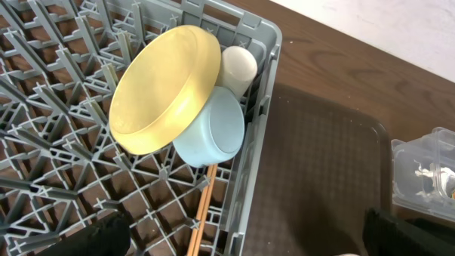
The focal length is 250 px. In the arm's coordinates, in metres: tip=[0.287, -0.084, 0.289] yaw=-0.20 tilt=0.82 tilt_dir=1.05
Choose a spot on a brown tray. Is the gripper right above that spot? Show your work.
Brown tray: pixel (324, 177)
Spot straight below the gripper: (177, 217)
Gap right in the image ≈ 0.261 m
Gap up in the image ≈ 0.073 m
Image right, in the arm's axes = (cos(yaw), sin(yaw)) = (cos(-0.20), sin(-0.20)) = (0.980, -0.199)
Image up, in the arm's axes = (-sin(yaw), cos(yaw)) = (0.199, 0.980)
Move = gap right × image right + gap up × image up = 0.261 × (0.980, -0.199) + 0.073 × (0.199, 0.980) = (0.270, 0.020) m
Target = tip + move = (0.287, -0.084) + (0.270, 0.020) = (0.557, -0.064) m
Distance to move = √(0.270² + 0.020²) = 0.271 m
Lined up (within 0.02 m)? 0.271 ≥ 0.02, so no
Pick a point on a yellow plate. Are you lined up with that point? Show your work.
Yellow plate: pixel (167, 83)
Spot straight below the gripper: (177, 217)
Gap right in the image ≈ -0.035 m
Gap up in the image ≈ 0.143 m
Image right, in the arm's axes = (cos(yaw), sin(yaw)) = (cos(-0.20), sin(-0.20)) = (0.980, -0.199)
Image up, in the arm's axes = (-sin(yaw), cos(yaw)) = (0.199, 0.980)
Move = gap right × image right + gap up × image up = -0.035 × (0.980, -0.199) + 0.143 × (0.199, 0.980) = (-0.006, 0.147) m
Target = tip + move = (0.287, -0.084) + (-0.006, 0.147) = (0.281, 0.063) m
Distance to move = √((-0.006)² + 0.147²) = 0.147 m
Lined up (within 0.02 m)? 0.147 ≥ 0.02, so no
